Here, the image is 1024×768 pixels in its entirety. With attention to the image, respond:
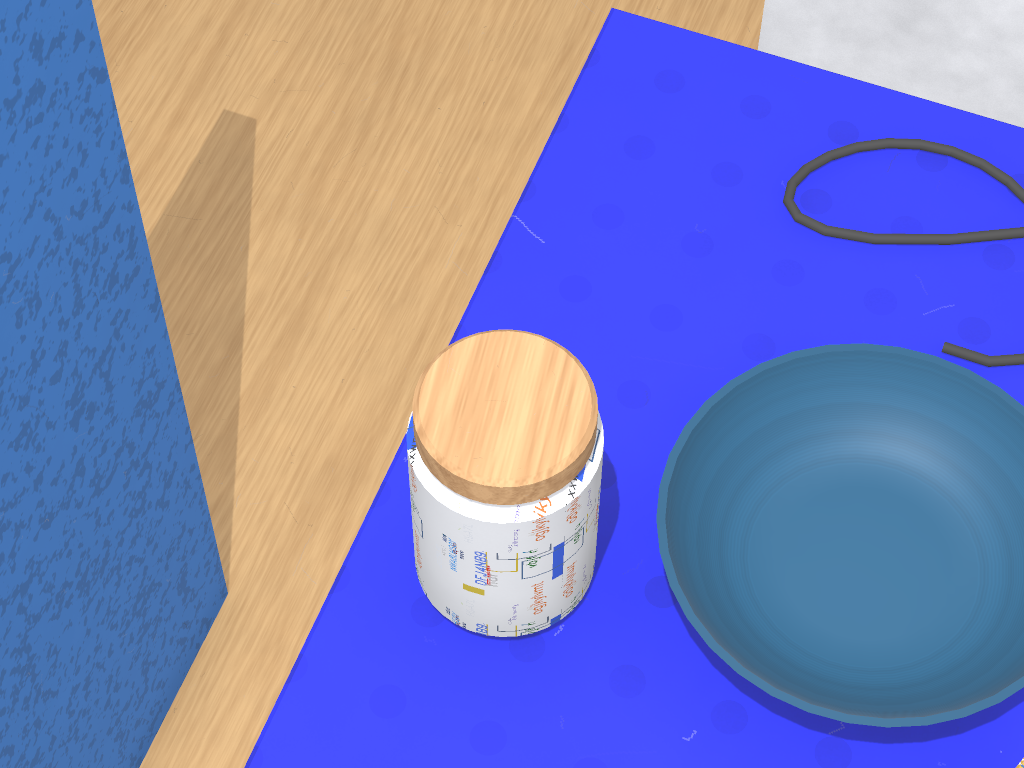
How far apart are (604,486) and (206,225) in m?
1.02

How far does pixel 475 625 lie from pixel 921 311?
0.21 m

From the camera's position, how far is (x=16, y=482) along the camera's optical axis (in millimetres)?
1157

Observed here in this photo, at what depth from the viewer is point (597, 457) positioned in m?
0.69

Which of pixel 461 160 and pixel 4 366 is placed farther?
pixel 461 160

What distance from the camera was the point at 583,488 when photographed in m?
0.69

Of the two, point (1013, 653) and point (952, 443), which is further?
point (952, 443)

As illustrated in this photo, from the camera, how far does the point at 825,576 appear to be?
76.4 centimetres

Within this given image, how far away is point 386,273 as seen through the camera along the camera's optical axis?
1.74 m

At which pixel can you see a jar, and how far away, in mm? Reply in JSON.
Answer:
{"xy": [505, 481], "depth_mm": 668}

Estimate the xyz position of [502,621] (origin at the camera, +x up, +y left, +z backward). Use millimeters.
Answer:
(-79, 3, -739)

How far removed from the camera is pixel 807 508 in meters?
0.78

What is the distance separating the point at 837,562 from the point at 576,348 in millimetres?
127

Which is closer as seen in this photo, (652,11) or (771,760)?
(771,760)

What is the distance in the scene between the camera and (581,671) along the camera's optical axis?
0.75 meters

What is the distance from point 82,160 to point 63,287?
69 mm

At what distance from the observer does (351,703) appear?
74.2 centimetres

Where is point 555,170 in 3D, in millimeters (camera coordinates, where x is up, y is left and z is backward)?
(83, -17, -863)
